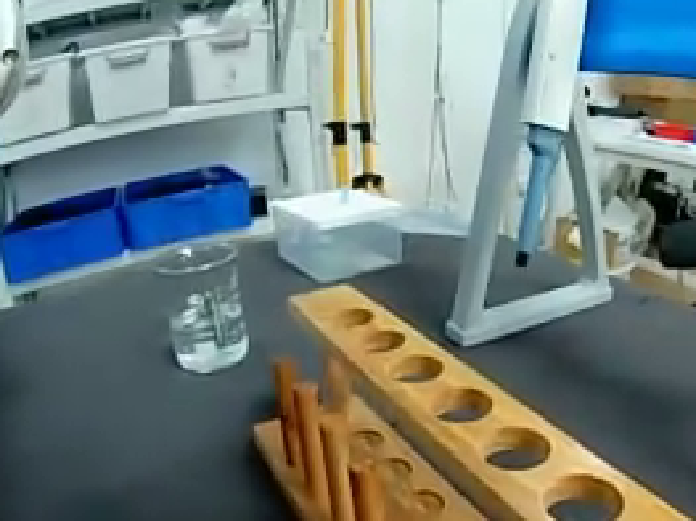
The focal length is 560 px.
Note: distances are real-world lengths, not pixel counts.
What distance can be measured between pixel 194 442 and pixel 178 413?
0.132 feet

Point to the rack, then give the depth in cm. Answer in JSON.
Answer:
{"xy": [451, 448], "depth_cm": 16.0}

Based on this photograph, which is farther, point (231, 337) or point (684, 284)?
point (684, 284)

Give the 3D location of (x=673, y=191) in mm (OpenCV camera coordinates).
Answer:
(1864, -467, 2851)

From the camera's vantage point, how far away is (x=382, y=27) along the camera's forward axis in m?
2.446

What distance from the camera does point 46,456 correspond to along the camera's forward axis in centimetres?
31.5

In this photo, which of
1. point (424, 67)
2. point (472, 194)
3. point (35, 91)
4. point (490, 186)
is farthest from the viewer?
point (472, 194)

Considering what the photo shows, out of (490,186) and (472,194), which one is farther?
(472,194)

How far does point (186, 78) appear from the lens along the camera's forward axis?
1.673m

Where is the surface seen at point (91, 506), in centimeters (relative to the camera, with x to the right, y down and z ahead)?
(-14.9, 12.8, 26.6)

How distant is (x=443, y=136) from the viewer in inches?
105.81

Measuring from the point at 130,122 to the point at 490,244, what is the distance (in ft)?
4.954

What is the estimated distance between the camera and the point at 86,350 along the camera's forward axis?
47.0cm

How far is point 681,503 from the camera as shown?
0.216 metres

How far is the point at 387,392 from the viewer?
195 mm

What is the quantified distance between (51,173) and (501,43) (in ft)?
7.305

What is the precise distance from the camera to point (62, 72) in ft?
4.843

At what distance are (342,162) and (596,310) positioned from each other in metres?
1.439
